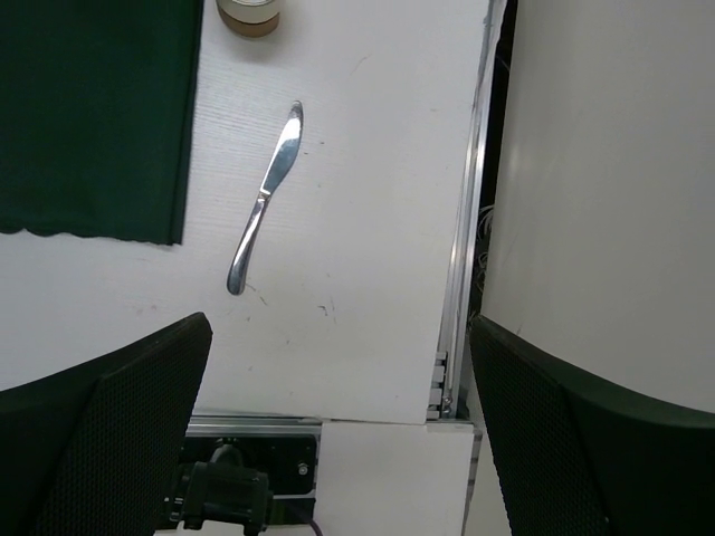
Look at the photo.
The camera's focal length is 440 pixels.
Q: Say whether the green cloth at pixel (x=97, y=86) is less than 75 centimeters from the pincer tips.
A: Yep
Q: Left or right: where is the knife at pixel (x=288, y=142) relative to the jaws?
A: Left, no doubt.
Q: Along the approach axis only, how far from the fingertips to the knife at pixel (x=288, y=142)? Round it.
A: 34 centimeters or so.
